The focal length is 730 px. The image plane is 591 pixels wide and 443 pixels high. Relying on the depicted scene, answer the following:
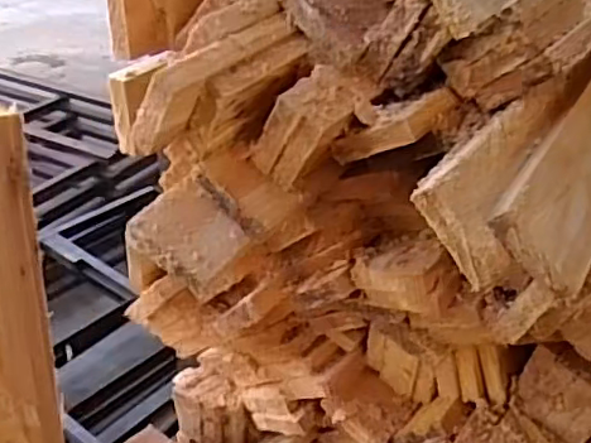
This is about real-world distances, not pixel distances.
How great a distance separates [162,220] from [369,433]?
323 millimetres

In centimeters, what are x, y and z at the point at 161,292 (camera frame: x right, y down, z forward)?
(-12.5, 6.7, 68.7)

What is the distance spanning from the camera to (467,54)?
531 millimetres

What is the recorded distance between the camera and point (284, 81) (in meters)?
0.560

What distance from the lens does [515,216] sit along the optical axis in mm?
445

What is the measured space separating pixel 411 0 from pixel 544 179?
0.155 meters

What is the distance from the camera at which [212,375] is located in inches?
33.07

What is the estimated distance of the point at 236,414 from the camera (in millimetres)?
820

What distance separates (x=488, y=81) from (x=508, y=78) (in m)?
0.015

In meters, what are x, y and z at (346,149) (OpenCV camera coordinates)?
(0.039, -0.054, 0.550)

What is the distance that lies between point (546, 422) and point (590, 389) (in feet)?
0.198

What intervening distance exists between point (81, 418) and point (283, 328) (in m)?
1.467

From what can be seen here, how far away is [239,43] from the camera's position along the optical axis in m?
0.525

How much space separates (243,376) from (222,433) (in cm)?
7.4

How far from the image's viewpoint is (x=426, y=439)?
2.230ft

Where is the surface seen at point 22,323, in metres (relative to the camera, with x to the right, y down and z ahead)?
(-0.101, 0.038, 0.274)

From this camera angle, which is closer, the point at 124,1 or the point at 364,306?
the point at 124,1

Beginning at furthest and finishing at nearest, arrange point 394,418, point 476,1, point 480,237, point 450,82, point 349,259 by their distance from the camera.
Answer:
point 394,418 → point 349,259 → point 450,82 → point 476,1 → point 480,237

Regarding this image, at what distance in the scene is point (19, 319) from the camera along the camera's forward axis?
0.894ft

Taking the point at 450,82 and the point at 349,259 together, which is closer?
the point at 450,82

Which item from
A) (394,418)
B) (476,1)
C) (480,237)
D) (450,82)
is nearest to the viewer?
(480,237)

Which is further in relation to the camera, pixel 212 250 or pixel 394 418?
pixel 394 418

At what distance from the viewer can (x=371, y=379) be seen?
743mm
